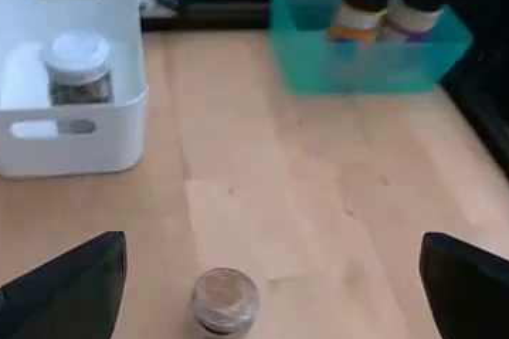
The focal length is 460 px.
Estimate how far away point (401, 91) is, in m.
0.489
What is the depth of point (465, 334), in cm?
8.8
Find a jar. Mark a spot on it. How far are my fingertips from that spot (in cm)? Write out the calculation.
Where the fingertips would meet: pixel (277, 249), depth ≈ 10.9 cm
Jar: pixel (223, 297), depth ≈ 26.2 cm
Ahead = object depth − fingertip depth = 26.2 − 10.9 = 15.3 cm
Right of the fingertips ≈ -1.6 cm
Down from the fingertips ≈ 5.3 cm
Straight-line distance = √(ahead² + right² + down²) = √(15.3² + (-1.6)² + 5.3²) = 16.3 cm
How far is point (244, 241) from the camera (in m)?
0.356
